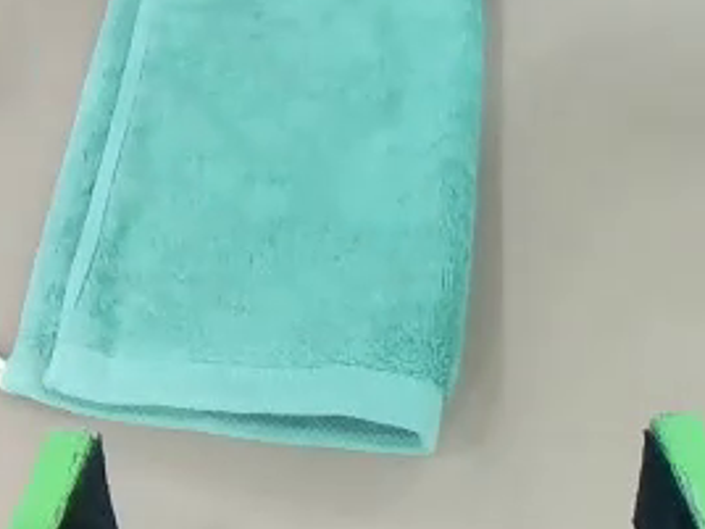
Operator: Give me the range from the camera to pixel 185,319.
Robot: Around 14.4 inches.
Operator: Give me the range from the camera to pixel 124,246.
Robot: Around 15.1 inches.
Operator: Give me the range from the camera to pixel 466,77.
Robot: Around 16.0 inches.
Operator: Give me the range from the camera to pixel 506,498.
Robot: Around 13.5 inches.
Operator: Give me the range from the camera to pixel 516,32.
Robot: Around 16.9 inches.
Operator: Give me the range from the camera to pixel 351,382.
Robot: Around 13.6 inches.
